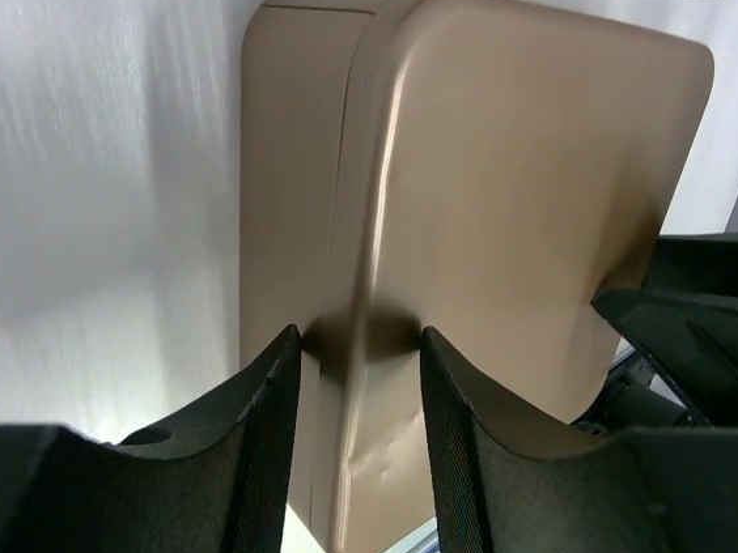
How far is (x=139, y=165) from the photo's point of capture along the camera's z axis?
143 mm

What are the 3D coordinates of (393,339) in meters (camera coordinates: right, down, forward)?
(0.007, 0.017, 0.143)

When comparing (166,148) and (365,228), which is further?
(166,148)

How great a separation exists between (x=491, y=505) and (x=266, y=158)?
0.11m

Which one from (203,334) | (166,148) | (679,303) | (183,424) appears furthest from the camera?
(679,303)

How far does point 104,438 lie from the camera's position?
168 mm

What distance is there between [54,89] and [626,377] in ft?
1.63

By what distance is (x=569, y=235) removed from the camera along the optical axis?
0.19m

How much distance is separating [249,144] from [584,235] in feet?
0.41

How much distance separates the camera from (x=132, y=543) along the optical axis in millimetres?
47

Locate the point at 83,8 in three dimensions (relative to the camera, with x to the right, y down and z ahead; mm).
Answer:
(-68, -64, 121)

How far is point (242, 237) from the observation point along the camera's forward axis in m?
0.17

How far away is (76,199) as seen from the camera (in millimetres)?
136

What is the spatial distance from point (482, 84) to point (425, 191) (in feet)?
0.10

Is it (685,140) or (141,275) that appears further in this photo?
(685,140)

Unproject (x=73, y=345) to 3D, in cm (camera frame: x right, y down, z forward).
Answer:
(-8.7, 2.0, 15.0)

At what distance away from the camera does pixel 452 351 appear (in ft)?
0.41

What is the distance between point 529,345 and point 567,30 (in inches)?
4.40

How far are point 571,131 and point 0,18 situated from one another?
153mm

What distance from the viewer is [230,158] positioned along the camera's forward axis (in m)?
0.16

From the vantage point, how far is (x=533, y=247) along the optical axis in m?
0.17

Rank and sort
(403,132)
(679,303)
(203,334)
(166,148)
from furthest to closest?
1. (679,303)
2. (203,334)
3. (166,148)
4. (403,132)

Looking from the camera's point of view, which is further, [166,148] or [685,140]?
[685,140]
